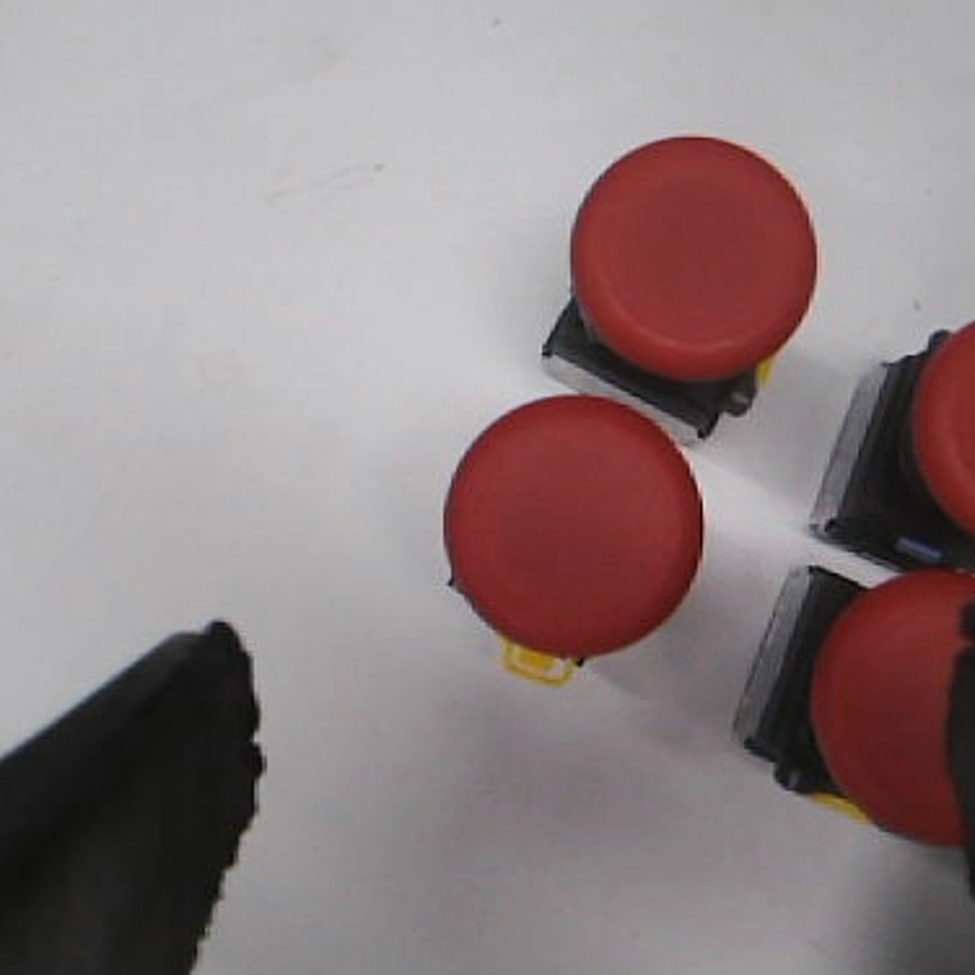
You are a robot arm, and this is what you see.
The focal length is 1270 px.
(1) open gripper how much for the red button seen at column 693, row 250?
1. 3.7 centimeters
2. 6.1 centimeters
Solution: 1. 3.7 centimeters
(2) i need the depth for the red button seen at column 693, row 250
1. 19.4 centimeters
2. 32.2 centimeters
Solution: 1. 19.4 centimeters
